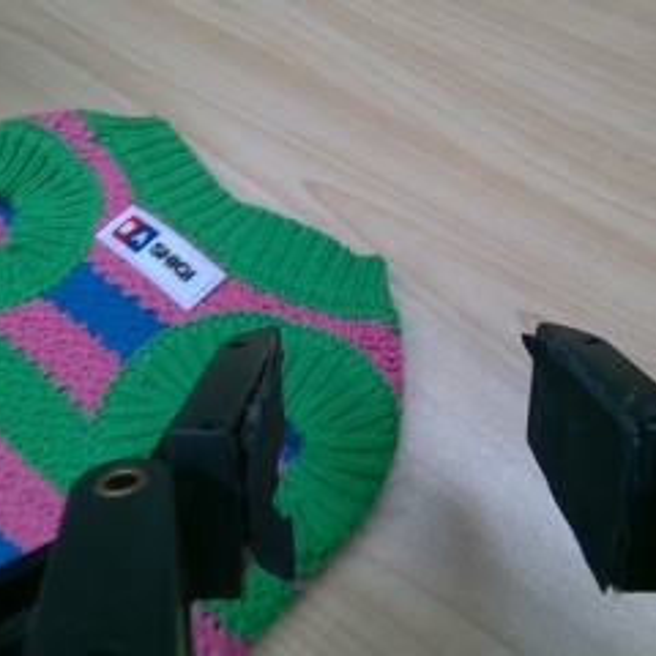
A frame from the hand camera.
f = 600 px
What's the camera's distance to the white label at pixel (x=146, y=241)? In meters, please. 0.162 m
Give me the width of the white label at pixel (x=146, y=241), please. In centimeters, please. 1.4 cm
